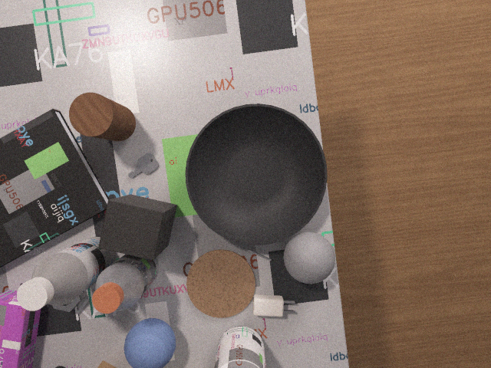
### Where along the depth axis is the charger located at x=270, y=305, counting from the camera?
about 19.8 inches

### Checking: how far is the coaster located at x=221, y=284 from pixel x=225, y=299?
about 0.9 inches

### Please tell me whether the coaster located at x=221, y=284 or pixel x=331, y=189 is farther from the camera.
pixel x=331, y=189

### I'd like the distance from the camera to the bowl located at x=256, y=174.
about 20.1 inches

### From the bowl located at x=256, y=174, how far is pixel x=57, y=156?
about 10.6 inches

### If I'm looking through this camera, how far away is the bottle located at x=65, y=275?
about 15.6 inches

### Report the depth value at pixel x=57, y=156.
about 19.5 inches

